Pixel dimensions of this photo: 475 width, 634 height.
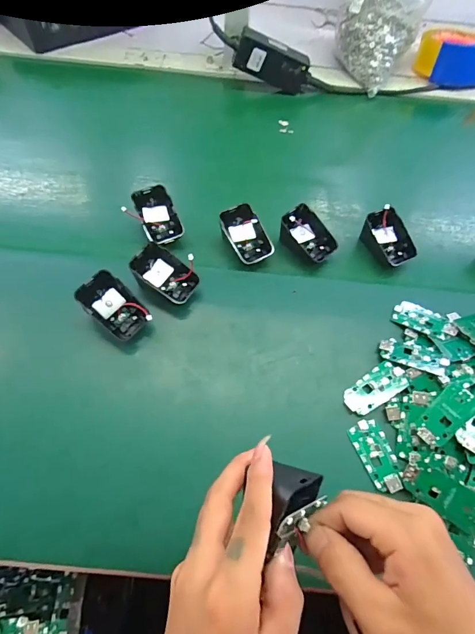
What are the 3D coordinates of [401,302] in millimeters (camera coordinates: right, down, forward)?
(184, -16, 436)

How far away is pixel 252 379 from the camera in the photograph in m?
0.381

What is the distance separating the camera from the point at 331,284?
0.458 m

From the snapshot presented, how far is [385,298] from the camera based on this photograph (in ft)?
1.460

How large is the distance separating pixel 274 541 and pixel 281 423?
151mm

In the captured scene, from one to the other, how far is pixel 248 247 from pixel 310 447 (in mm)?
232

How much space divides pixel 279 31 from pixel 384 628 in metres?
0.940

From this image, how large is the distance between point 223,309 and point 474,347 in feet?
0.837

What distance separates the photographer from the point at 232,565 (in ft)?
0.642

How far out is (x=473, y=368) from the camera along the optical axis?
0.380m

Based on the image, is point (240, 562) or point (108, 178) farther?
point (108, 178)

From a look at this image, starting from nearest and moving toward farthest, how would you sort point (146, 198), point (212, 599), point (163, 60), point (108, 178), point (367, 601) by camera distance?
1. point (212, 599)
2. point (367, 601)
3. point (146, 198)
4. point (108, 178)
5. point (163, 60)

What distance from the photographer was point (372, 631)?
0.651ft

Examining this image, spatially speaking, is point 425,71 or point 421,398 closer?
point 421,398

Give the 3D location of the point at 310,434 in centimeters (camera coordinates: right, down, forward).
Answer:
(6.9, 11.1, 36.7)

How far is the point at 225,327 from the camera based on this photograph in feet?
1.340

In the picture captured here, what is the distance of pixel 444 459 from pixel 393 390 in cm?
7.3

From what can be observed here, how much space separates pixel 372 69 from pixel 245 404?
23.53 inches

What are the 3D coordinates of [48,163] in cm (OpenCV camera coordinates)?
(-26.0, -21.1, 53.4)

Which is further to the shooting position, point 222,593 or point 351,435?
point 351,435

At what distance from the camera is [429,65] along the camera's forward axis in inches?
26.03

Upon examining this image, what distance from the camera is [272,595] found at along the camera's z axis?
0.210m

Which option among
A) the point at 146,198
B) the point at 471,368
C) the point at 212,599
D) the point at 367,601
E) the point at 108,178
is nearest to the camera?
the point at 212,599
